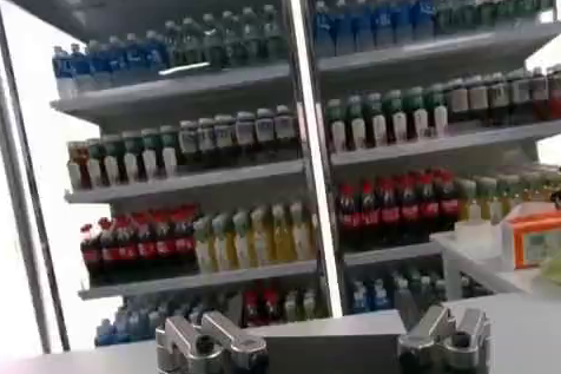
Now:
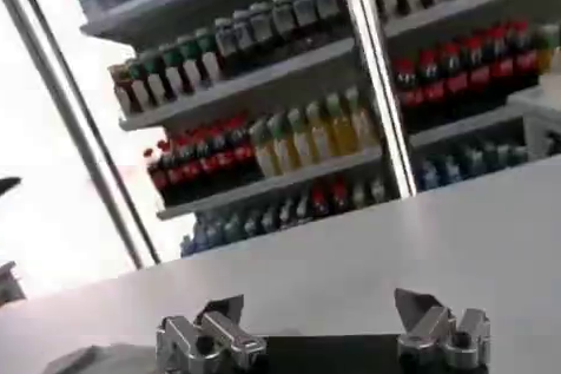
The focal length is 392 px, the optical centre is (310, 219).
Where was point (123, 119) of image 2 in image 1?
[69, 192]
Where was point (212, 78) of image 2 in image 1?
[168, 170]
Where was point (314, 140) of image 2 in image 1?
[254, 244]
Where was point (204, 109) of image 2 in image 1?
[154, 196]
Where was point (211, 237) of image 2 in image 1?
[132, 325]
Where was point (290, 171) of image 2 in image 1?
[227, 270]
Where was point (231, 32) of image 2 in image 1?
[195, 134]
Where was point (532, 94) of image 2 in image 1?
[449, 238]
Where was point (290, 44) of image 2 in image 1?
[247, 154]
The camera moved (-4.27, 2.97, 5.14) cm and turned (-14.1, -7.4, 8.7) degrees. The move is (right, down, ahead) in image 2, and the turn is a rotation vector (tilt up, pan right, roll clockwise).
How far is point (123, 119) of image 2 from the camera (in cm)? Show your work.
Match in image 1: (69, 192)
Lens distortion: small
Without the rotation = (69, 192) rotated by (14.1, 7.4, -8.7) degrees = (119, 130)
Disparity in y = 130 - 119 = 11 px
Pixels from centre = 130 - 219 = -89 px
Depth = (focal length * move down - pixels from centre * move ahead) / disparity = (392 * 2.97 - (-89) * 5.14) / 11 = (1164.24 - (-457.46)) / 11 = 1621.7 / 11 = 147.4 cm
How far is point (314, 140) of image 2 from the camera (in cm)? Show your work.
Match in image 1: (254, 244)
Lens distortion: small
Without the rotation = (254, 244) rotated by (14.1, 7.4, -8.7) degrees = (302, 152)
Disparity in x = 302 - 314 = -12 px
Pixels from centre = 302 - 310 = -8 px
Depth = (focal length * move right - pixels from centre * move ahead) / disparity = (392 * (-4.27) - (-8) * 5.14) / (-12) = (-1673.84 - (-41.12)) / (-12) = -1632.72 / (-12) = 136.1 cm
